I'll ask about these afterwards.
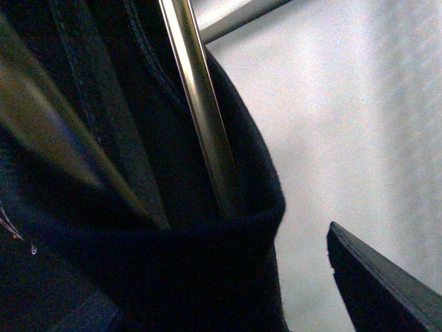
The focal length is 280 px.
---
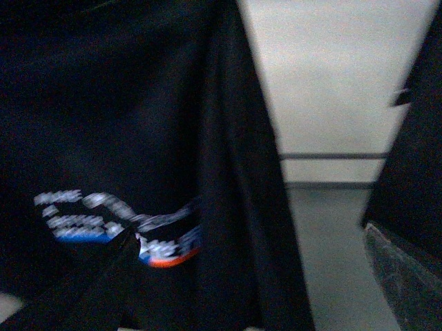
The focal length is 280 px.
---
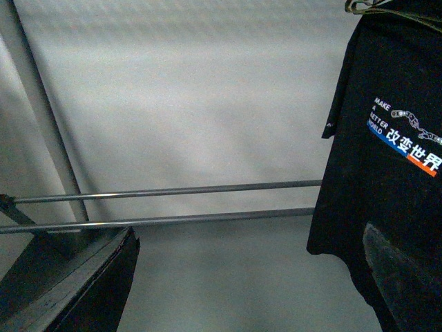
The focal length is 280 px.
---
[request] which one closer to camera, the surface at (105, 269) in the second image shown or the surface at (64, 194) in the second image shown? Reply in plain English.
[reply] In the depth comparison of the surface at (105, 269) in the second image shown and the surface at (64, 194) in the second image shown, the closer one is the surface at (105, 269) in the second image shown.
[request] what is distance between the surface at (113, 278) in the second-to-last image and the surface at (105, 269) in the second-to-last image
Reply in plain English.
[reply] The segment joining the surface at (113, 278) in the second-to-last image and the surface at (105, 269) in the second-to-last image has a length of 0.006 meters.
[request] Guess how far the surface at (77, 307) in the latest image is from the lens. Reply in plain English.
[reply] From where the picture was taken, the surface at (77, 307) in the latest image is about 0.066 meters away.
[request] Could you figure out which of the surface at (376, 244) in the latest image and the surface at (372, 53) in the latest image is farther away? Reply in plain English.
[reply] Of the surface at (376, 244) in the latest image and the surface at (372, 53) in the latest image, the camera is farther from the surface at (372, 53) in the latest image.
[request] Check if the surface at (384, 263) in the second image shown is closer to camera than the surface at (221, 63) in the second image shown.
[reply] Yes
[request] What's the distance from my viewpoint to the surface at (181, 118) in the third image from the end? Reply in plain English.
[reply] The photo places the surface at (181, 118) in the third image from the end at a depth of 0.108 meters.
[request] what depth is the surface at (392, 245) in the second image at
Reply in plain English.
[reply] The distance from the camera to the surface at (392, 245) in the second image is 0.083 meters.
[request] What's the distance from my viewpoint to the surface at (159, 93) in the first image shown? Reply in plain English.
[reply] The surface at (159, 93) in the first image shown has a depth from the camera of 0.109 meters.
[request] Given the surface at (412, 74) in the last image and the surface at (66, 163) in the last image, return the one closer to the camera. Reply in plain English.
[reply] Of the surface at (412, 74) in the last image and the surface at (66, 163) in the last image, the one in front from the camera's view is the surface at (412, 74) in the last image.
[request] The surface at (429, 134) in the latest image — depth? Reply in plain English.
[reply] The surface at (429, 134) in the latest image lies at roughly 0.512 meters from the camera.
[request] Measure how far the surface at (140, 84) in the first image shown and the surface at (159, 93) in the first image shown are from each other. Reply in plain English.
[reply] Between the surface at (140, 84) in the first image shown and the surface at (159, 93) in the first image shown, the distance is 0.008 meters.
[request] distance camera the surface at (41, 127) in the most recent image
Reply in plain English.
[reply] The distance between the lens and the surface at (41, 127) in the most recent image is 1.163 meters.
